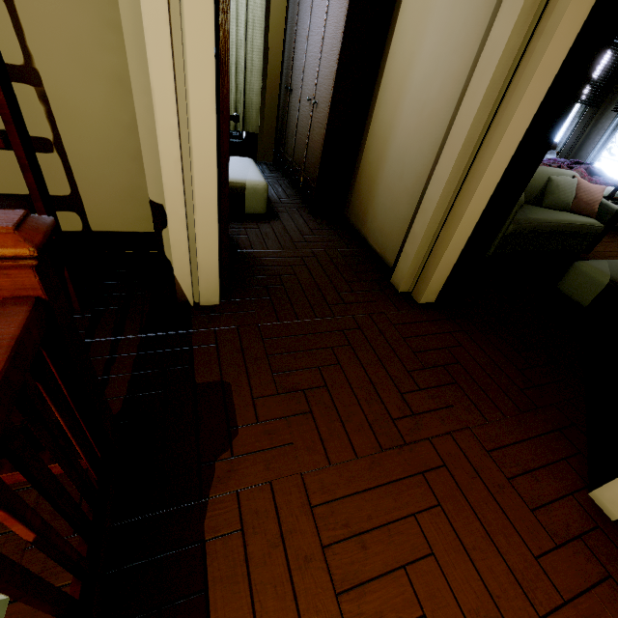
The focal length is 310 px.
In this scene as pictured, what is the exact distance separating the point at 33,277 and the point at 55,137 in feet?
6.12

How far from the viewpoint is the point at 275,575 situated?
1.11m

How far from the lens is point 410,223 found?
2697 mm

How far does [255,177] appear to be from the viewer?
10.7ft

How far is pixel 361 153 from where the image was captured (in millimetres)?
3355

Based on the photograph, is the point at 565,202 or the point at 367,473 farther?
the point at 565,202

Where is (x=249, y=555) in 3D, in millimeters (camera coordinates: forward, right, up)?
(1139, -219, -909)

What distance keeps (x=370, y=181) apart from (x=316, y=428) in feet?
8.64

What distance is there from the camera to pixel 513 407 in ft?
6.24

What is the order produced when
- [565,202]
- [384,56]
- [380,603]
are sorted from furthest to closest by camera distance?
[565,202] > [384,56] > [380,603]

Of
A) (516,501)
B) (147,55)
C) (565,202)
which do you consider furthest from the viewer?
(565,202)

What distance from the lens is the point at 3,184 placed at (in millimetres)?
1974

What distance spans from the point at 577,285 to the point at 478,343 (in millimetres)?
1547

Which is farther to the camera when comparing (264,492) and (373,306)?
(373,306)

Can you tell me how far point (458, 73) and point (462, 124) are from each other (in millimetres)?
478

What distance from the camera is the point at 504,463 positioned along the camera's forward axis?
160cm

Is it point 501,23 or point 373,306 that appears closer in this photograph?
point 501,23

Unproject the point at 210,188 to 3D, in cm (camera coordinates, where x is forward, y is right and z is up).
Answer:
(167, -53, 65)

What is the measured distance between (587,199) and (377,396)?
13.7 feet

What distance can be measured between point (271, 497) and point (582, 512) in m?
1.48

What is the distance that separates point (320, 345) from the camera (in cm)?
204

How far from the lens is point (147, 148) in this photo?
150 centimetres

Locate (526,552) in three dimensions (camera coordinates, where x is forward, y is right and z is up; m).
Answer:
(1.30, 0.92, -1.02)
